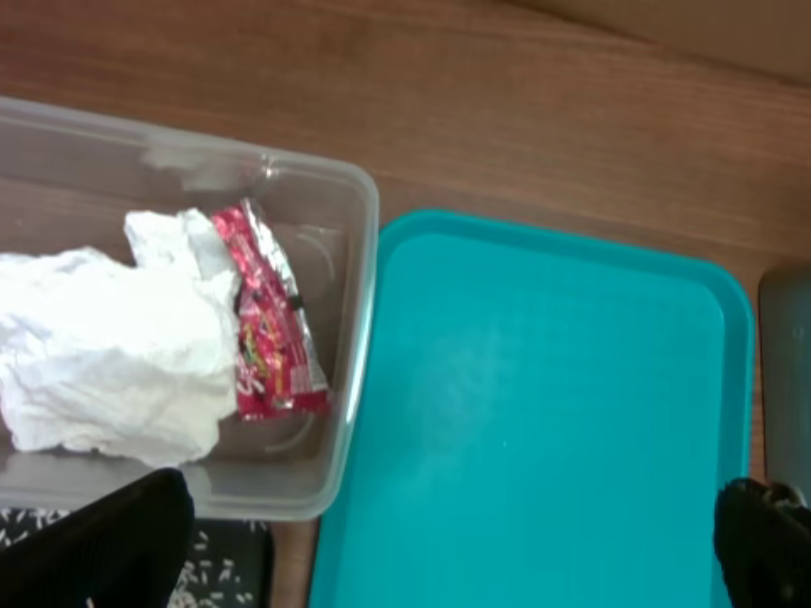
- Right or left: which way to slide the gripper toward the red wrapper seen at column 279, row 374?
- left
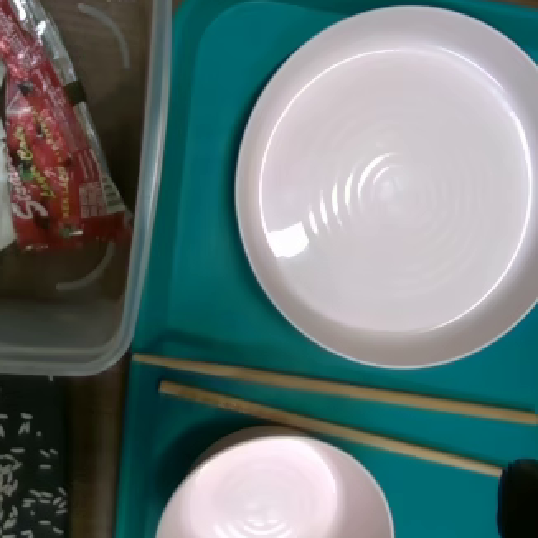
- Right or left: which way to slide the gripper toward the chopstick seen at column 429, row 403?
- right
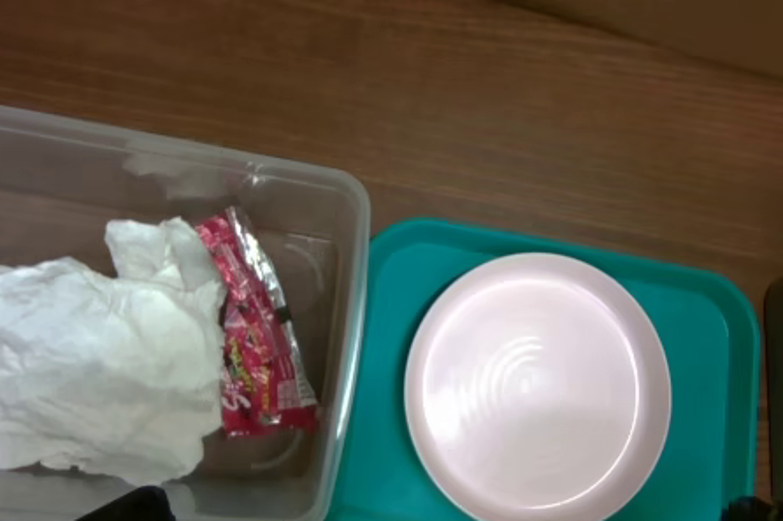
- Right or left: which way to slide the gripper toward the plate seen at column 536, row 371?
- right
